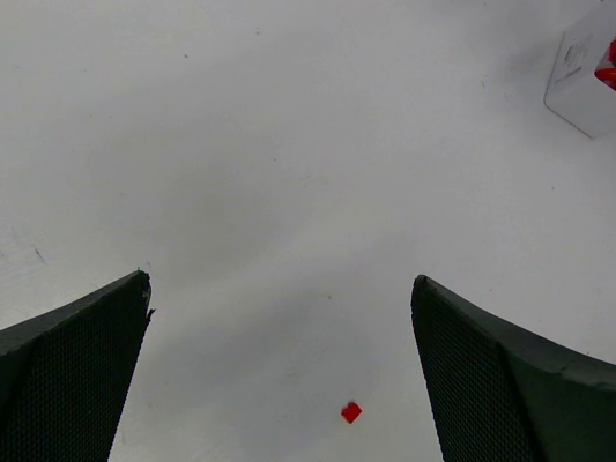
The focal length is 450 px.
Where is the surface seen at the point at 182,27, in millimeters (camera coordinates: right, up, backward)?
(-124, 201, -439)

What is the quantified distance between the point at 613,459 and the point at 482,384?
36mm

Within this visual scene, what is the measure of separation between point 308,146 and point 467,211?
0.191 meters

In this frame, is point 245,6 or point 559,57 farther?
point 559,57

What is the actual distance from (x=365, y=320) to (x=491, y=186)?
222mm

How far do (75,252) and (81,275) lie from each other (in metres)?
0.020

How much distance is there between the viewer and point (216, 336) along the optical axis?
38.4cm

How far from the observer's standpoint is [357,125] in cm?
47.7

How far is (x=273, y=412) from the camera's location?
0.385 m

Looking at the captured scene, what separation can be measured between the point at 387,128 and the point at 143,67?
25.4 cm

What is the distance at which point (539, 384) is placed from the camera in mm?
74

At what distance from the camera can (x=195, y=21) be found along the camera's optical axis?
1.461 feet

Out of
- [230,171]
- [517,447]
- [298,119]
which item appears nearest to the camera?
[517,447]

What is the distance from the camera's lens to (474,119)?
1.742 feet

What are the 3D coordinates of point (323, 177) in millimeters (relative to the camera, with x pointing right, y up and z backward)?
(15, 53, -450)

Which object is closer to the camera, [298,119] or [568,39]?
[298,119]

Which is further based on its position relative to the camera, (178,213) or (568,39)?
(568,39)

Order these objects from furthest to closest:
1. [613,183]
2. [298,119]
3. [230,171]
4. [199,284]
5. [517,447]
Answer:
1. [613,183]
2. [298,119]
3. [230,171]
4. [199,284]
5. [517,447]

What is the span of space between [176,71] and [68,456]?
1.293 feet

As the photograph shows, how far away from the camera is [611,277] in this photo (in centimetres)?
54.4

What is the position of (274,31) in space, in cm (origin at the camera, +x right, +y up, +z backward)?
(-3.5, 21.0, -47.2)

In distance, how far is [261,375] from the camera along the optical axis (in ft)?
1.276

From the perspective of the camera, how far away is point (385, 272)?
17.68 inches
